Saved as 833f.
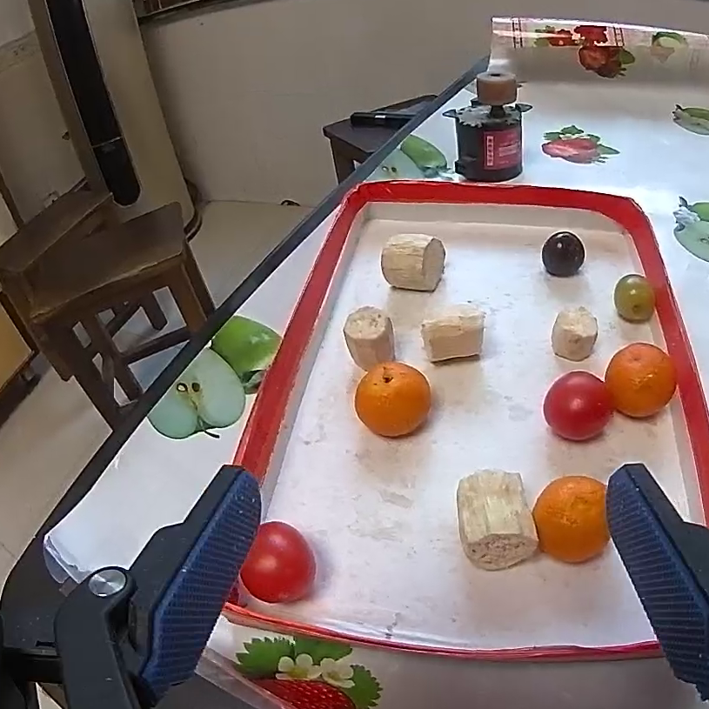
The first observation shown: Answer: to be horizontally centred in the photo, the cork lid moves left.
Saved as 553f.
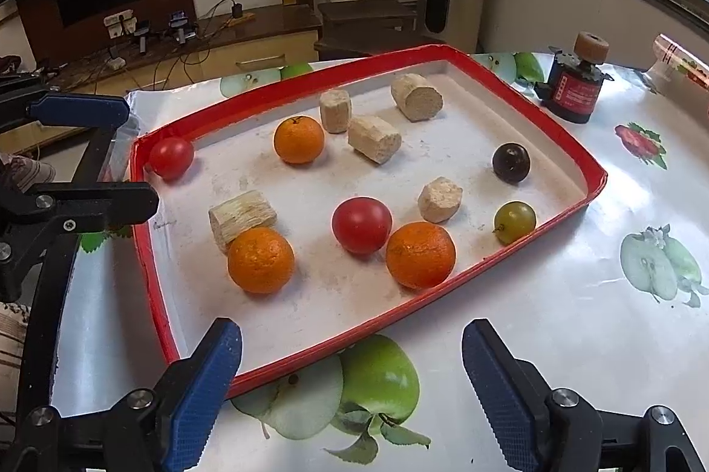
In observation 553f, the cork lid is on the right.
